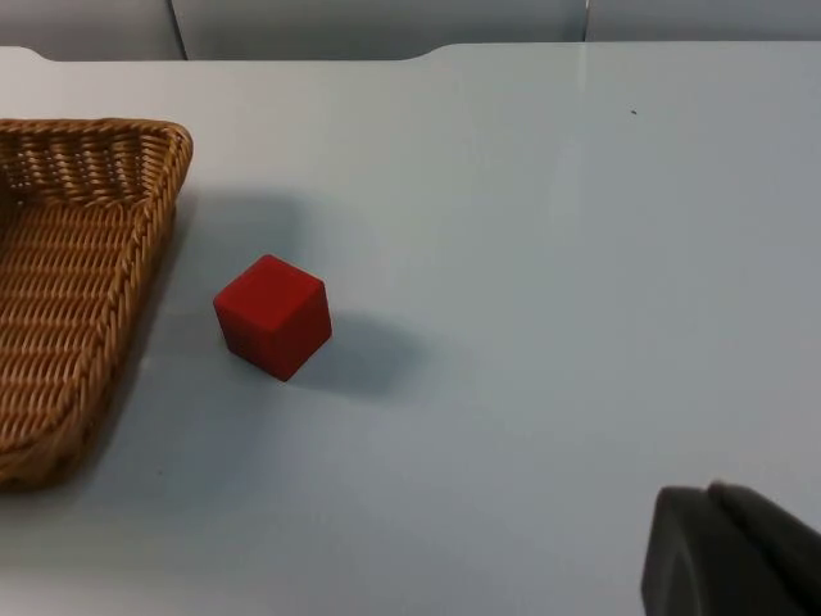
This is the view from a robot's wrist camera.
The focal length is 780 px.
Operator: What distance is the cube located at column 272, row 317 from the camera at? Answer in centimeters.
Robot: 46.2 cm.
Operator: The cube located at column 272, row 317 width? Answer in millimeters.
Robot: 68 mm.
